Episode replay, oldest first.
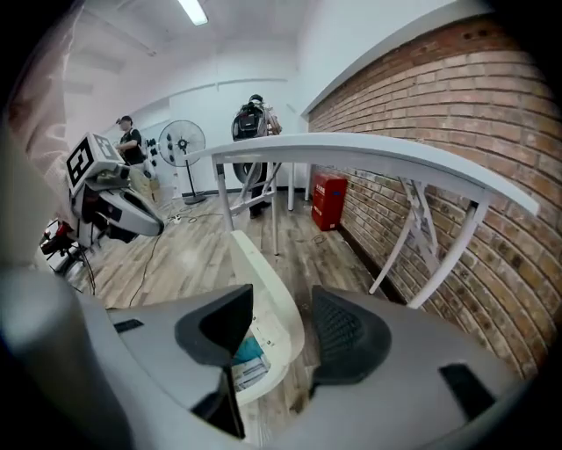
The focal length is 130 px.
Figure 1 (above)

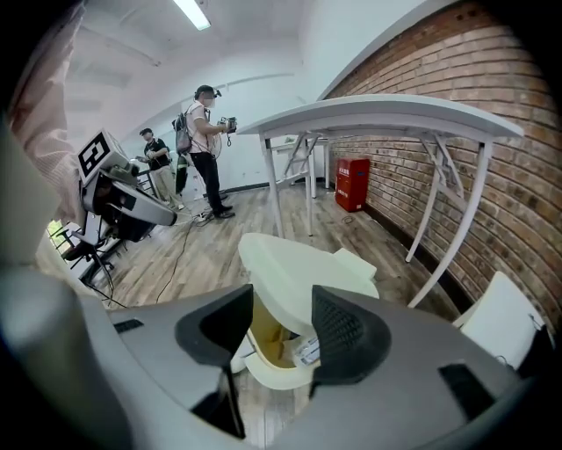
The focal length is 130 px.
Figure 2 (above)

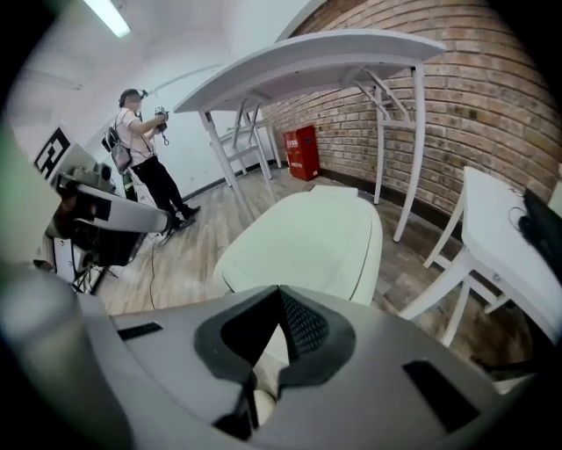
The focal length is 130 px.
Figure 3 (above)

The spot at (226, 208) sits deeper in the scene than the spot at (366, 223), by 1.195 m.
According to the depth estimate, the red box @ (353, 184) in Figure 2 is 1.164 m from the camera.
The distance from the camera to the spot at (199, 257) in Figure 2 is 0.977 m.
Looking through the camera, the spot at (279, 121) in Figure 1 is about 2.039 m away.
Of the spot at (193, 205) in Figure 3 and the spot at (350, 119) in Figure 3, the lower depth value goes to the spot at (350, 119) in Figure 3.
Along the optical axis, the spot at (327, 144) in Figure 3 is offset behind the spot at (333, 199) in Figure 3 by 0.842 m.
